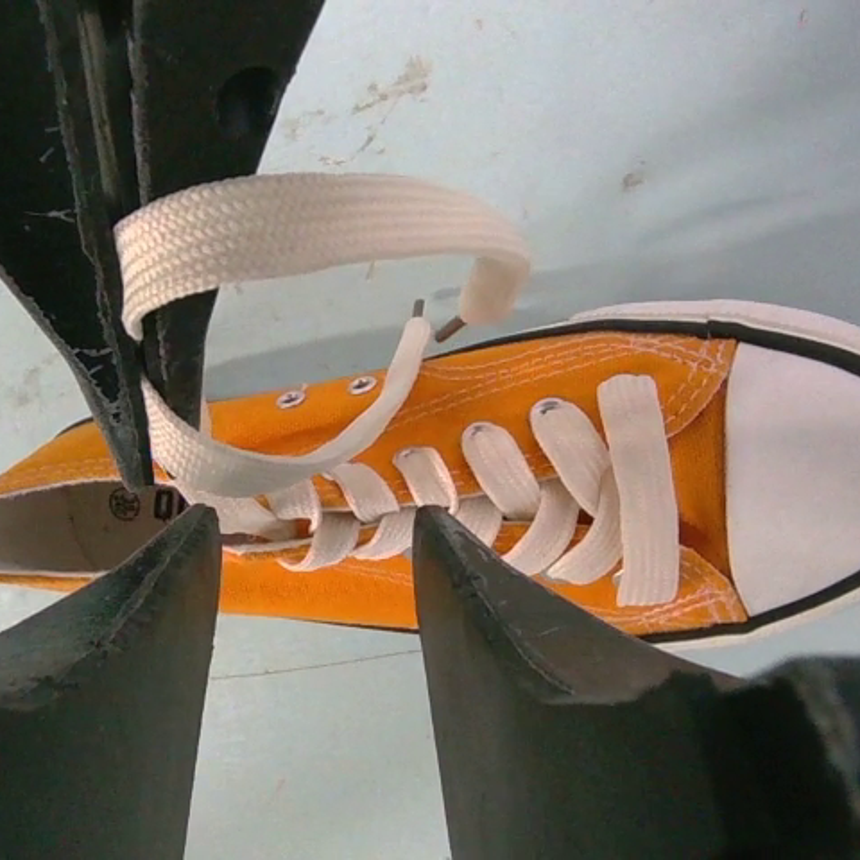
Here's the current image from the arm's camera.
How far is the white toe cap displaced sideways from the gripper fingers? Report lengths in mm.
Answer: Right 108 mm.
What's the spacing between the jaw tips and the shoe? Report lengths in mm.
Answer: About 86 mm.
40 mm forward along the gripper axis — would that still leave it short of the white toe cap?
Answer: No.
